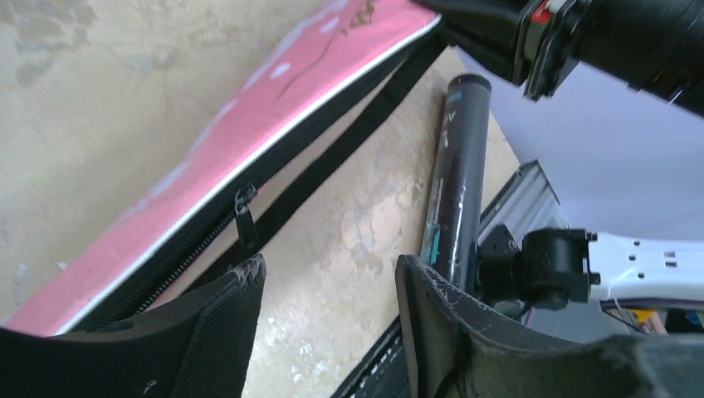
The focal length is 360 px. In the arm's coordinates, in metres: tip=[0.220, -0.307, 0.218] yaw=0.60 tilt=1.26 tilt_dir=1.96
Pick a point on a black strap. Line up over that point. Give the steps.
Black strap: at (412, 70)
Going straight down, the gripper lands at: (218, 301)
Error right in the picture ≈ 0.068 m
Error up in the picture ≈ 0.147 m
Picture right, in the arm's axes = (cos(yaw), sin(yaw)) = (cos(0.60), sin(0.60)) = (0.825, 0.565)
Picture up, in the arm's axes = (-sin(yaw), cos(yaw)) = (-0.565, 0.825)
Move = error right × picture right + error up × picture up = 0.068 × (0.825, 0.565) + 0.147 × (-0.565, 0.825) = (-0.027, 0.160) m
New position = tip + move = (0.220, -0.307) + (-0.027, 0.160) = (0.193, -0.147) m
Length of the move = √((-0.027)² + 0.160²) = 0.162 m
Lined up before the move (within 0.02 m)? 0.162 ≥ 0.02, so no
